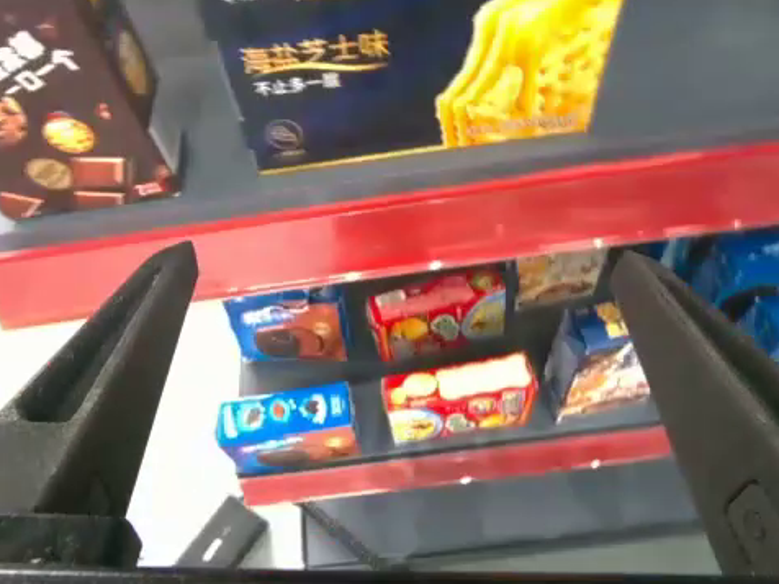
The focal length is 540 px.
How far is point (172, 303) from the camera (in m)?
0.110
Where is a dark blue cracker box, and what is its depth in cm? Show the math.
Location: (283, 431)
Opposite edges: (217, 443), (353, 419)
Size in the image = √((353 - 217)² + (443 - 419)²) = 138 px
Real size ≈ 13.6 cm
Distance from the camera = focal length × real size / size in the image = 540 × 13.6 / 138 = 53.2 cm
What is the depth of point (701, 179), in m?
0.241
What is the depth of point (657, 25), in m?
0.301
